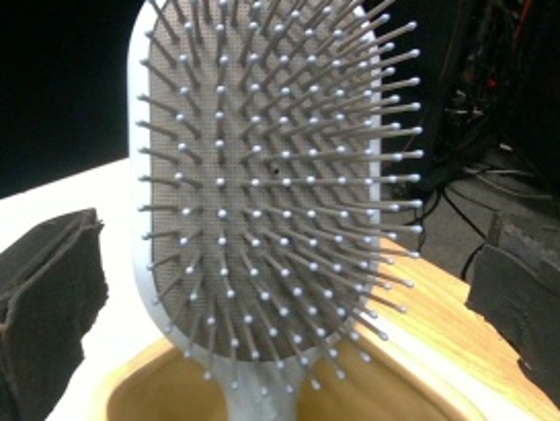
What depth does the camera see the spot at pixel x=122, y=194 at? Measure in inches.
15.3 in.
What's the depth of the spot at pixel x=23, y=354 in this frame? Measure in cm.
6.2 cm.
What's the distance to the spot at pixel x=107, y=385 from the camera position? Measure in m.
0.115 m.
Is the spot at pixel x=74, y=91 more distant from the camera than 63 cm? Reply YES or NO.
YES.
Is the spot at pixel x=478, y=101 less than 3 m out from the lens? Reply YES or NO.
YES.
